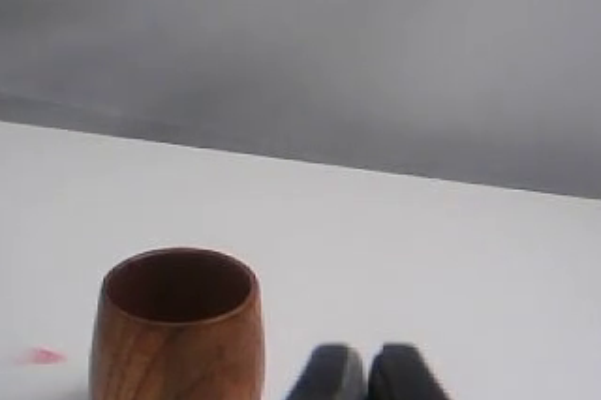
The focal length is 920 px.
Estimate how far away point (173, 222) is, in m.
0.616
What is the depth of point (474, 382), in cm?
48.3
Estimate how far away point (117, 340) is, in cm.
36.4
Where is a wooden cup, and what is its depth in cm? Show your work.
Pixel: (179, 342)
Edge pixels: (91, 358), (263, 358)
Apparent size = 263 - 91 = 172 px
True size: about 7.1 cm
Distance from the camera = focal length * true size / apparent size = 920 * 7.1 / 172 = 38.0 cm
